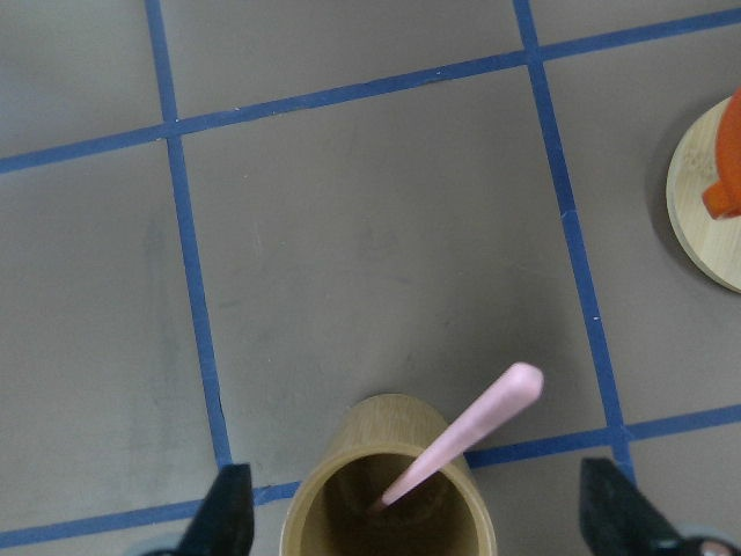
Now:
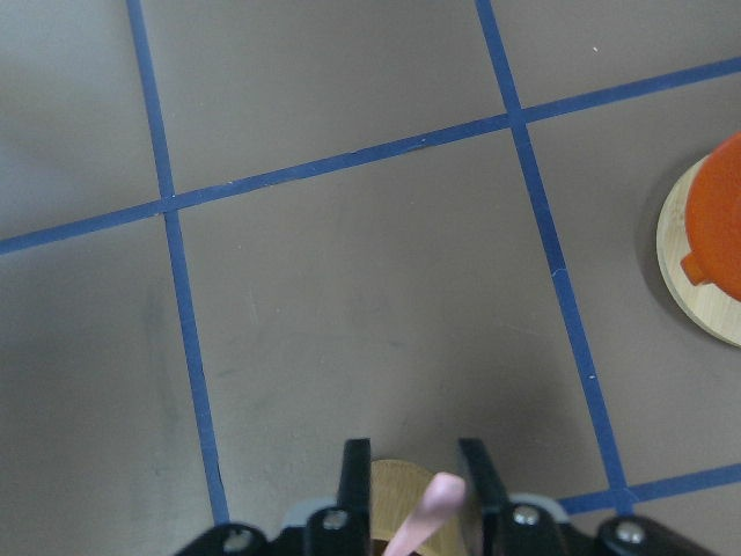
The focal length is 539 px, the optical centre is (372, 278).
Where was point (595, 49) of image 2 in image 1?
out of view
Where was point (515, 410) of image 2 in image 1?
[519, 348]
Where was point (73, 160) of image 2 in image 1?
[70, 79]
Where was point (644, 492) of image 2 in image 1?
[640, 431]
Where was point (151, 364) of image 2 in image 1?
[151, 293]
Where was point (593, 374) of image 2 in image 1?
[597, 316]
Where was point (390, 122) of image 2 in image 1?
[405, 53]
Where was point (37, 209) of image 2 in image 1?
[31, 129]
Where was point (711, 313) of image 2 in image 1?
[717, 258]
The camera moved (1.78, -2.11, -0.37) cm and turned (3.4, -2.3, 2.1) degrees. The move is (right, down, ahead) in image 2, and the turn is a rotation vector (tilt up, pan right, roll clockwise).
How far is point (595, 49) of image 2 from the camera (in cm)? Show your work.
Same point in image 1: out of view, so can't triangulate
Depth by eye ≈ 34.6 cm
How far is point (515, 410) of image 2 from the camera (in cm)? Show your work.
Same point in image 1: (519, 348)
Lens distortion: small
Corrected for the turn = (519, 348) rotated by (-3.4, 2.3, -2.1) degrees = (547, 376)
Parallax in y = 376 - 410 = -34 px
Pixels from centre = 376 - 278 = 98 px
Depth = (focal length × move down - pixels from centre × move ahead) / parallax = (539 × (-2.11) - 98 × (-0.37)) / (-34) = (-1137.29 - (-36.26)) / (-34) = -1101.03 / (-34) = 32.4 cm
